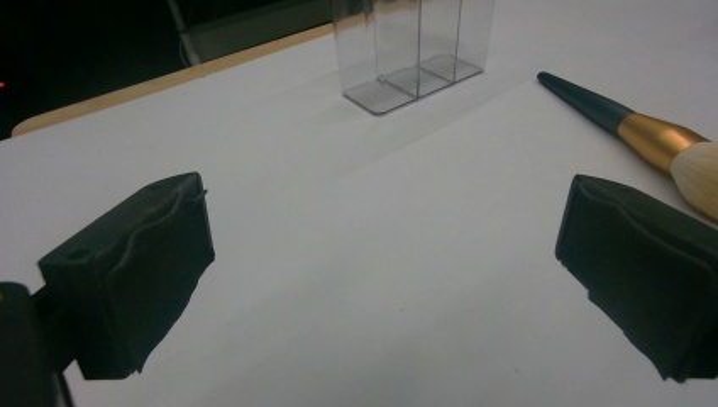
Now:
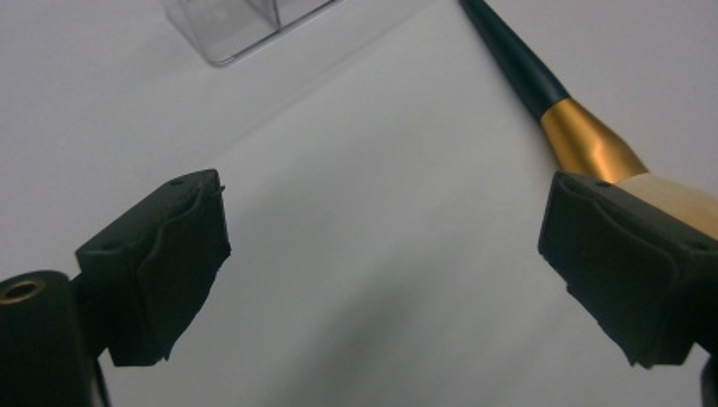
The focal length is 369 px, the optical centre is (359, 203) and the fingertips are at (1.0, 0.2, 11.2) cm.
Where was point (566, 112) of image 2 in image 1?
[635, 120]
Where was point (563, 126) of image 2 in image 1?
[634, 127]
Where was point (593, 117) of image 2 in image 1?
[657, 119]
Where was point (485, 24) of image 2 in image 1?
[561, 88]
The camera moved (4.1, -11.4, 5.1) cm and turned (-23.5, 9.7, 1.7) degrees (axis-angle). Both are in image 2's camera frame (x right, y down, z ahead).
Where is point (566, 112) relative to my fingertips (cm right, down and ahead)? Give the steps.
In image 1: (635, 120)
Lens distortion: small
Corrected for the turn = (635, 120) rotated by (23.5, -9.7, -1.7) degrees = (584, -54)
Parallax in y = -54 − 112 = -166 px
Pixels from centre = -54 − 203 = -257 px
Depth = (focal length × move down − pixels from centre × move ahead) ÷ parallax = (369 × (-11.4) − (-257) × 5.1) ÷ (-166) = (-4206.6 − (-1310.7)) ÷ (-166) = -2895.9 ÷ (-166) = 17.4 cm
Right of the camera = (x − centre x) × depth ÷ focal length = (566 − 359) × 17.4 ÷ 369 = 9.8 cm
Down from the camera = (y − centre y) × depth ÷ focal length = (112 − 203) × 17.4 ÷ 369 = -4.3 cm
Offset = (right, down, depth) − fingertips = (9.8, -4.3, 17.4) − (1.0, 0.2, 11.2) = (8.8, -4.5, 6.2) cm
Would closing now pinch that exact spot? no
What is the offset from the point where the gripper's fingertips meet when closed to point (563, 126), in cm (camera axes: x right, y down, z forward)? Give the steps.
In image 1: (634, 127)
Lens distortion: small
Corrected for the turn = (634, 127) rotated by (23.5, -9.7, -1.7) degrees = (581, -45)
Parallax in y = -45 − 126 = -171 px
Pixels from centre = -45 − 203 = -248 px
Depth = (focal length × move down − pixels from centre × move ahead) ÷ parallax = (369 × (-11.4) − (-248) × 5.1) ÷ (-171) = (-4206.6 − (-1264.8)) ÷ (-171) = -2941.8 ÷ (-171) = 17.2 cm
Right of the camera = (x − centre x) × depth ÷ focal length = (563 − 359) × 17.2 ÷ 369 = 9.5 cm
Down from the camera = (y − centre y) × depth ÷ focal length = (126 − 203) × 17.2 ÷ 369 = -3.6 cm
Offset = (right, down, depth) − fingertips = (9.5, -3.6, 17.2) − (1.0, 0.2, 11.2) = (8.5, -3.8, 6.0) cm
Would closing now pinch that exact spot? no
